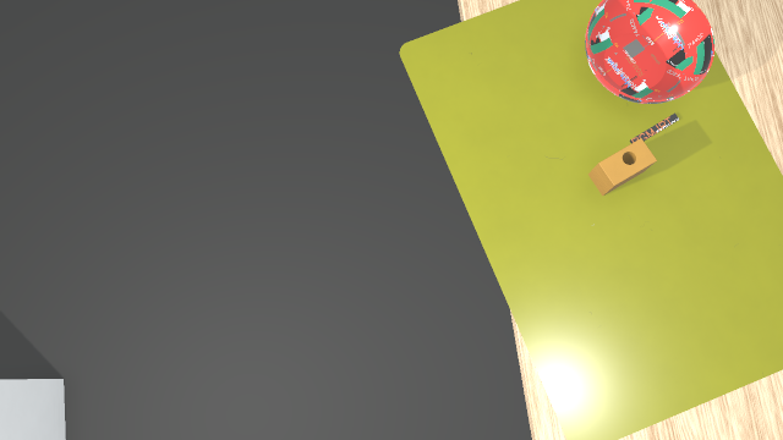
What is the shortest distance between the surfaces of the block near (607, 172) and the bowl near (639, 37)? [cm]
4.5

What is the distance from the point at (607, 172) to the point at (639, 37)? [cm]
22.0

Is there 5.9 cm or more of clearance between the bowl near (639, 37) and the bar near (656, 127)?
No.

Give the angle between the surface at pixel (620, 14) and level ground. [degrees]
51

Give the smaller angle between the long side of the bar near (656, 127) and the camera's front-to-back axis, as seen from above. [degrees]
62

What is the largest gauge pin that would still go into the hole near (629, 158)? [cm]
1.7

